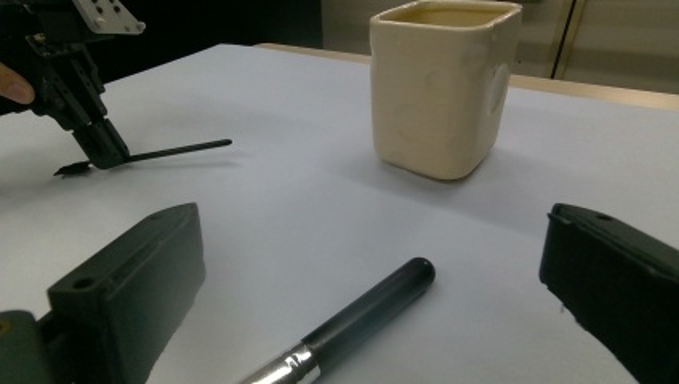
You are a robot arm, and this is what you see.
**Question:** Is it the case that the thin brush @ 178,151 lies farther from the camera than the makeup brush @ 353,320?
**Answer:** yes

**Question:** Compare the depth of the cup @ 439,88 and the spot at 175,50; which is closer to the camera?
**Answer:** the cup @ 439,88

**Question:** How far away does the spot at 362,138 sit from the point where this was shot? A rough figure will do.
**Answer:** approx. 32 centimetres

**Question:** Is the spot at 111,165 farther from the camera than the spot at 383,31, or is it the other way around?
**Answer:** the spot at 111,165

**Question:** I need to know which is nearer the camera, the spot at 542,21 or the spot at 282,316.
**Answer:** the spot at 282,316

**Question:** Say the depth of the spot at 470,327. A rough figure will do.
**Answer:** approx. 17 centimetres

